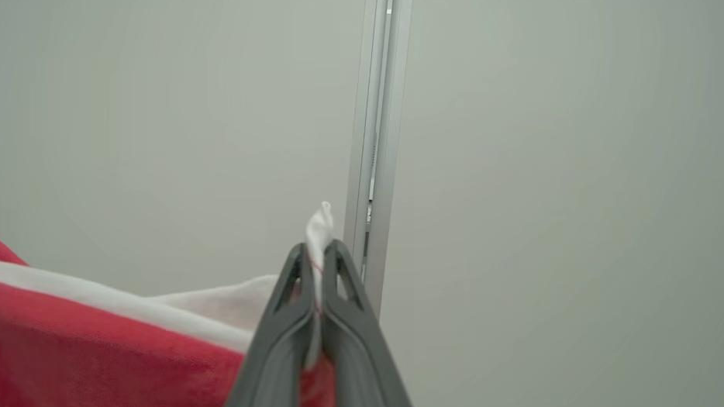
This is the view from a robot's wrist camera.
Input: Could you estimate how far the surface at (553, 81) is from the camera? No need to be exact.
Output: about 591 mm
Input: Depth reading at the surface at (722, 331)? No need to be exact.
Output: about 550 mm
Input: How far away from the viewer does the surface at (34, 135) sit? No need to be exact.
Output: about 714 mm
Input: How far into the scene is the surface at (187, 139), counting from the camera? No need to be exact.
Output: about 672 mm
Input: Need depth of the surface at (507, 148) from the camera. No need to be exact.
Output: about 599 mm
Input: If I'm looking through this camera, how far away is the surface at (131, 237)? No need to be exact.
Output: about 676 mm
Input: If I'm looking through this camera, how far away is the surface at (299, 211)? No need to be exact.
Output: about 635 mm
